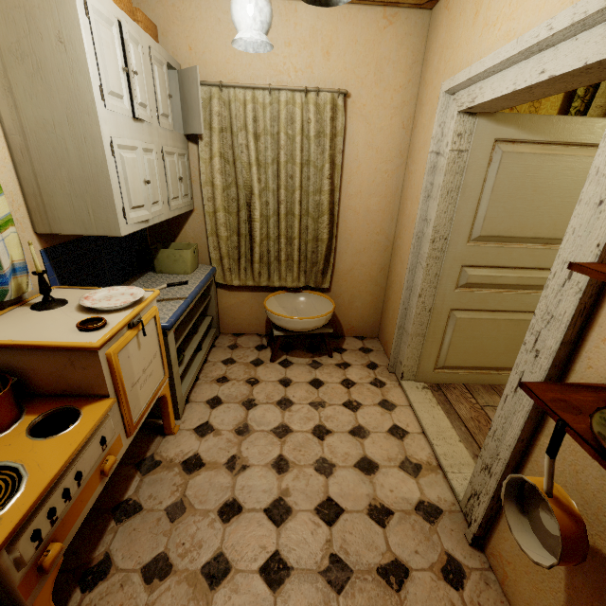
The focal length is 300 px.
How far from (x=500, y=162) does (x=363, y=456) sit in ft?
7.10

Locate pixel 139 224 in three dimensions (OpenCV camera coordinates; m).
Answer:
(-1.01, -0.48, 1.87)

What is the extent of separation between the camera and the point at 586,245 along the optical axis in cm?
99

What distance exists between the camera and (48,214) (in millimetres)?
1633

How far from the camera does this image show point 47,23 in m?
1.32

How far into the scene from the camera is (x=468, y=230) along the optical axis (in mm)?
2189

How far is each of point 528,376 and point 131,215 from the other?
2.17 meters

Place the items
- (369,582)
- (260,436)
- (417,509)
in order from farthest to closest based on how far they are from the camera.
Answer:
(260,436) > (417,509) > (369,582)

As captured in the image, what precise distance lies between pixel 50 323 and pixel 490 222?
2.70 metres

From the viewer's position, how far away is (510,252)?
2.26 metres

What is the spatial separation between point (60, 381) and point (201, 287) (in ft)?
4.42

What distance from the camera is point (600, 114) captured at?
2.51 metres

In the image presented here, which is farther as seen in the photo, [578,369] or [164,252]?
[164,252]

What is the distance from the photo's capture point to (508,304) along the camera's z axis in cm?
244

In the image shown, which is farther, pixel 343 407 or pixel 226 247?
pixel 226 247

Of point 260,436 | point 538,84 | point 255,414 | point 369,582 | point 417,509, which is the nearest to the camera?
point 538,84

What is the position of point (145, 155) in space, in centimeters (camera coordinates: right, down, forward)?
(-99, -92, 190)

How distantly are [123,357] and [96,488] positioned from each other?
54cm

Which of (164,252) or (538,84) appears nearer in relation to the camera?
(538,84)

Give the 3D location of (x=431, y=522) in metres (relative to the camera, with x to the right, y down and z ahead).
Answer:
(0.70, 1.20, 1.66)

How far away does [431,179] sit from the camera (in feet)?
7.25

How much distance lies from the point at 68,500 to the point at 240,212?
2.39m

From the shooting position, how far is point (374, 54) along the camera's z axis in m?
2.46
